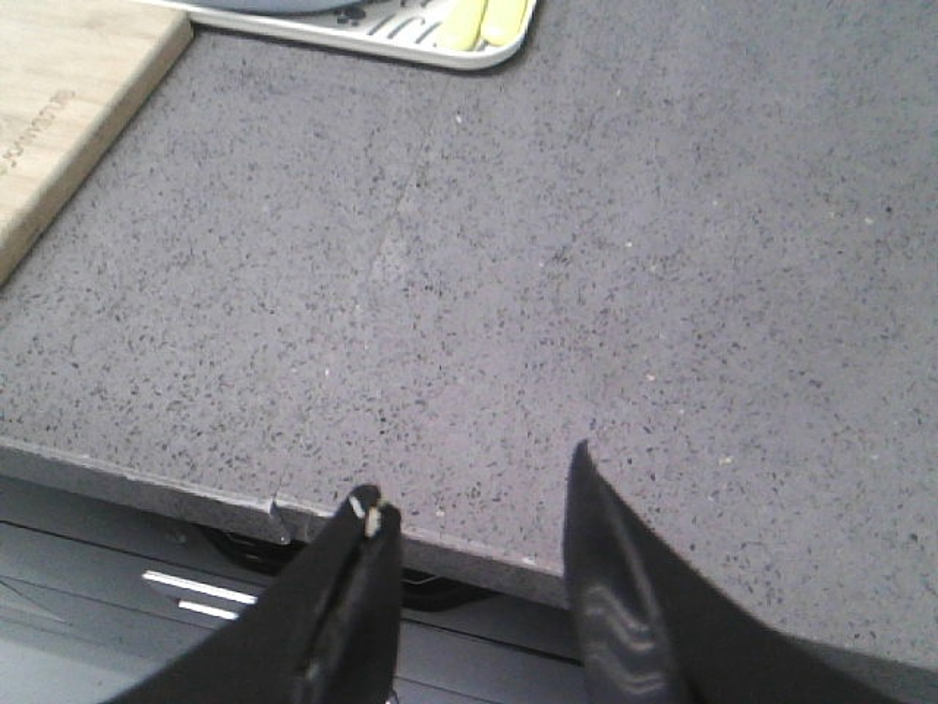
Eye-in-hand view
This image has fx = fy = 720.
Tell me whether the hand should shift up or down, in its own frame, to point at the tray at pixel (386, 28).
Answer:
Up.
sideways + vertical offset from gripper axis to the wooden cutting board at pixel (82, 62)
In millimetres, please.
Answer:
Left: 215 millimetres and up: 71 millimetres.
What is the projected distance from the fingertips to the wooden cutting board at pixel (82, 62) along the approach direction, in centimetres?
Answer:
32.7 centimetres.
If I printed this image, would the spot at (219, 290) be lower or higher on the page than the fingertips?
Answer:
Higher.
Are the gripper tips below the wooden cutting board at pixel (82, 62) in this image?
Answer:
Yes.
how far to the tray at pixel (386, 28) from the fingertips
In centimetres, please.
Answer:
38.8 centimetres.
